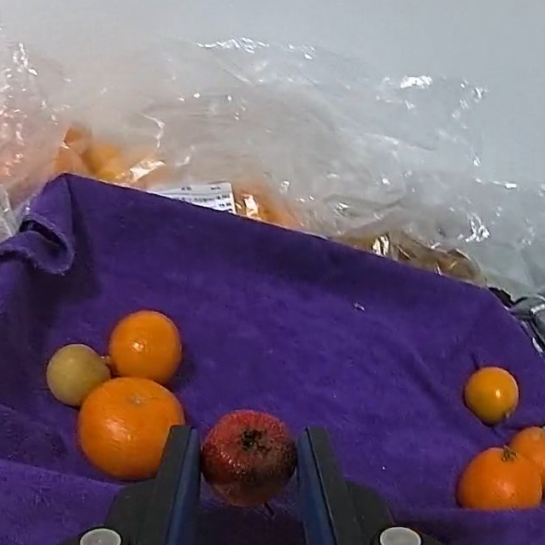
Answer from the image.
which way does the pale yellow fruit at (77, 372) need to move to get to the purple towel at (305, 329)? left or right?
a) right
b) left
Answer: a
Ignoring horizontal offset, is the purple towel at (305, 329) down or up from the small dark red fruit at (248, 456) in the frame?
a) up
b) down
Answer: a
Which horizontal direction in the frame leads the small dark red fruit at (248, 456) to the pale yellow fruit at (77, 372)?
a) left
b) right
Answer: a
